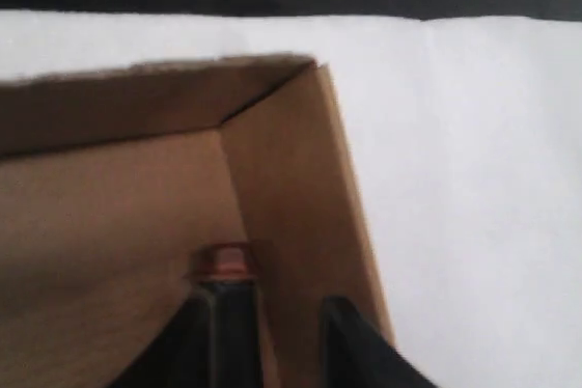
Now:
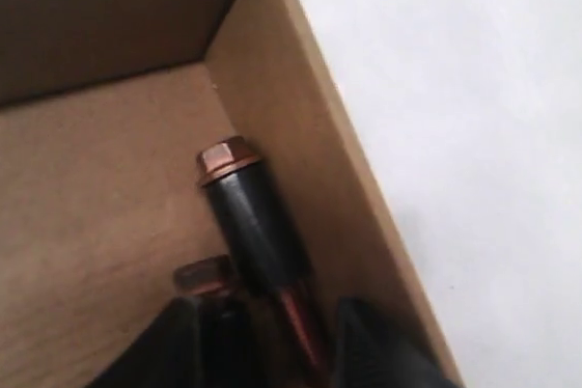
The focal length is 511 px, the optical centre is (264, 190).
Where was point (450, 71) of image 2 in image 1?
[416, 163]
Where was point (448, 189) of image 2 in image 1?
[405, 270]
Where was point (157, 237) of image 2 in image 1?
[159, 299]
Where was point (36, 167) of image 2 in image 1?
[52, 221]
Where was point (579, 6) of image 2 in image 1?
[513, 118]
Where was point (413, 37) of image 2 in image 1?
[390, 129]
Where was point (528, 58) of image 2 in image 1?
[473, 159]
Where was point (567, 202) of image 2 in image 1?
[491, 288]
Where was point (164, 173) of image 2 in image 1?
[171, 236]
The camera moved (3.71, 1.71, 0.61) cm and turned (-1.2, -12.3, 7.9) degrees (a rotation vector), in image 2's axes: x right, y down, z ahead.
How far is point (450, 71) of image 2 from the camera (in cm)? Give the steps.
Same point in image 1: (416, 163)
Lens distortion: small
Without the rotation = (416, 163) rotated by (1.2, 12.3, -7.9) degrees = (539, 119)
Parallax in x = 539 − 450 = 89 px
Pixels from centre = 539 − 264 = 275 px
Depth = (focal length × move right − pixels from centre × move ahead) / parallax = (511 × 3.71 − 275 × 0.61) / 89 = (1895.81 − 167.75) / 89 = 1728.06 / 89 = 19.4 cm
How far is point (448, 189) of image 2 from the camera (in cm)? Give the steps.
Same point in image 1: (405, 270)
Lens distortion: small
Without the rotation = (405, 270) rotated by (1.2, 12.3, -7.9) degrees = (542, 236)
Parallax in x = 542 − 448 = 94 px
Pixels from centre = 542 − 264 = 278 px
Depth = (focal length × move right − pixels from centre × move ahead) / parallax = (511 × 3.71 − 278 × 0.61) / 94 = (1895.81 − 169.58) / 94 = 1726.23 / 94 = 18.4 cm
